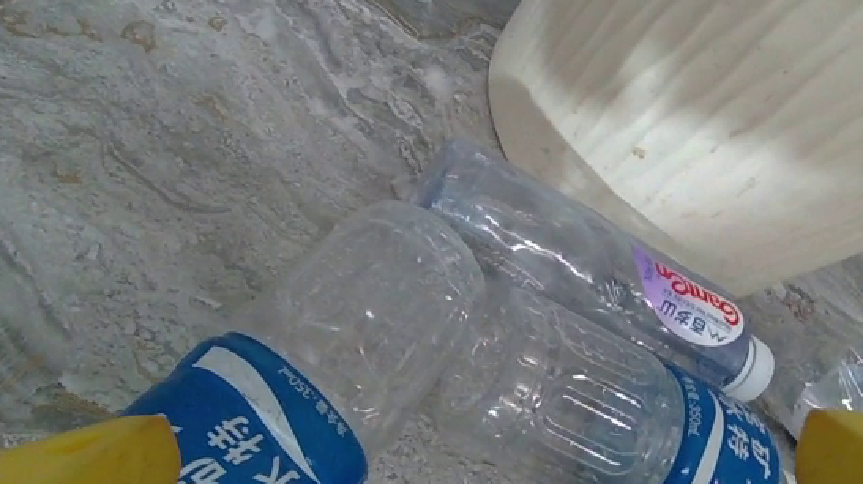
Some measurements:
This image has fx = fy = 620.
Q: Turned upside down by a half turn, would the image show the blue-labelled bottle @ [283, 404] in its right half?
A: yes
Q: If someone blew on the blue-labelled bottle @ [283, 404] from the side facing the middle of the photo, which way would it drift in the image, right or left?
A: left
